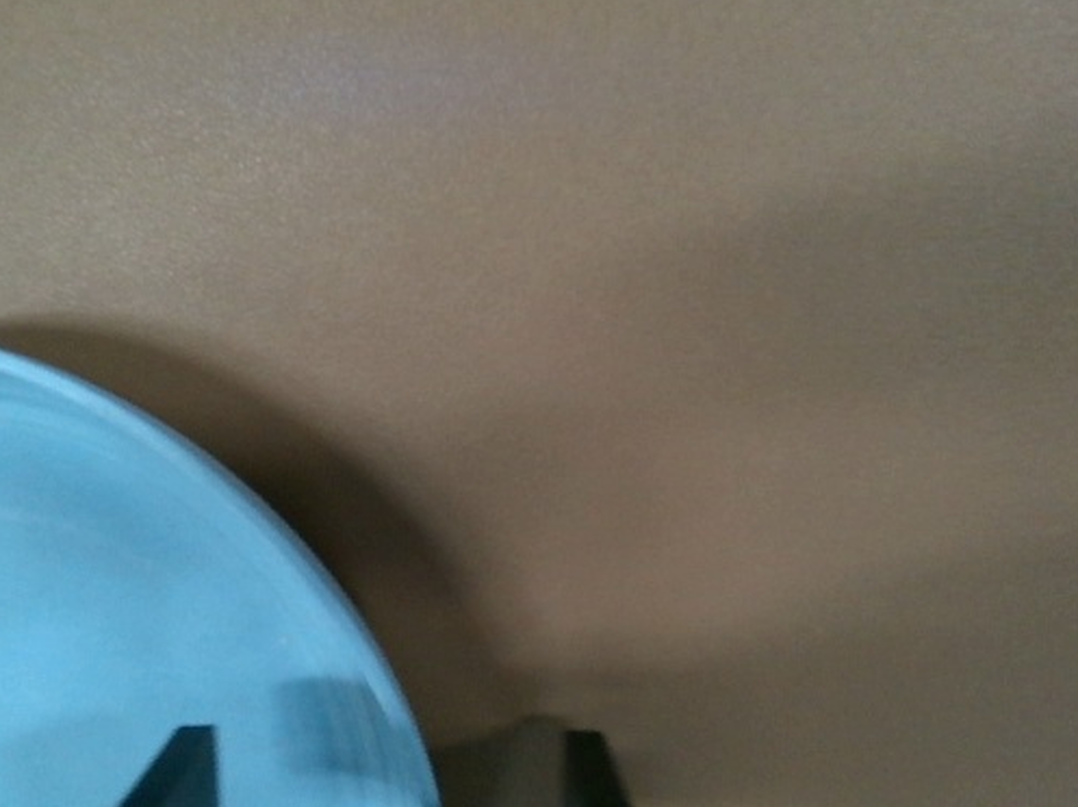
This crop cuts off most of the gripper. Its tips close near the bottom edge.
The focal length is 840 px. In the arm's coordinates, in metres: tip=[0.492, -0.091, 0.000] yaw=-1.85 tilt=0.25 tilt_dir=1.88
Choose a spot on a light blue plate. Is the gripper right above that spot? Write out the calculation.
Light blue plate: pixel (9, 658)
Spot straight below the gripper: (394, 768)
Gap right in the image ≈ -0.084 m
Gap up in the image ≈ 0.015 m
Image right, in the arm's axes = (cos(yaw), sin(yaw)) = (cos(-1.85), sin(-1.85)) = (-0.276, -0.961)
Image up, in the arm's axes = (-sin(yaw), cos(yaw)) = (0.961, -0.276)
Move = gap right × image right + gap up × image up = -0.084 × (-0.276, -0.961) + 0.015 × (0.961, -0.276) = (0.038, 0.077) m
Goal = tip + move = (0.492, -0.091) + (0.038, 0.077) = (0.530, -0.014) m
Length of the move = √(0.038² + 0.077²) = 0.086 m
Lined up (within 0.02 m)? 0.086 ≥ 0.02, so no
